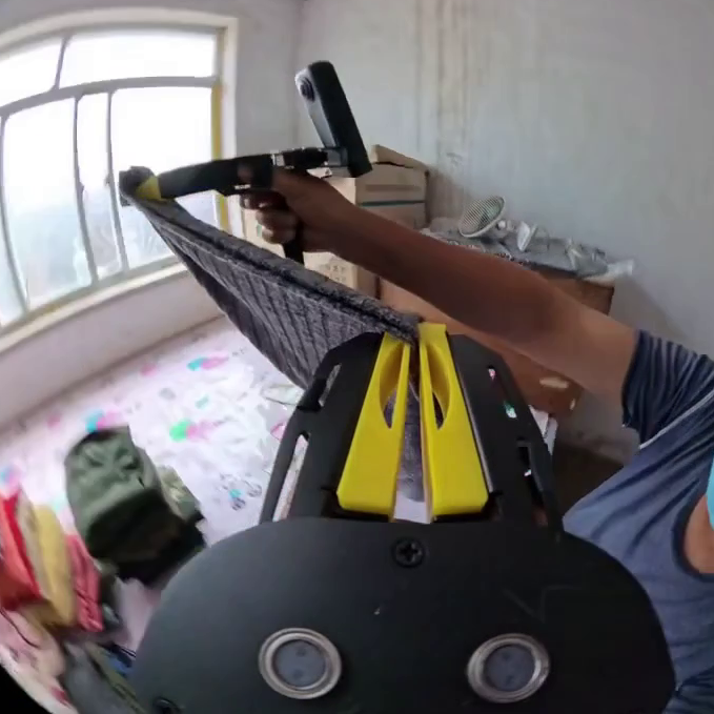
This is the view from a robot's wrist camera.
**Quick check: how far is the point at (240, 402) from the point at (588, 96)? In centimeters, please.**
Somewhere around 241 centimeters.

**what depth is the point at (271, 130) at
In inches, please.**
About 72 inches from the camera.

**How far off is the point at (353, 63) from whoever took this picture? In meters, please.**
Looks like 1.42 meters.

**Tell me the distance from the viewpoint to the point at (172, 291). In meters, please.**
1.83 meters.

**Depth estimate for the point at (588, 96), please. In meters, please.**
About 0.80 meters.

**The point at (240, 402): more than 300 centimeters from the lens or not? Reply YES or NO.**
NO

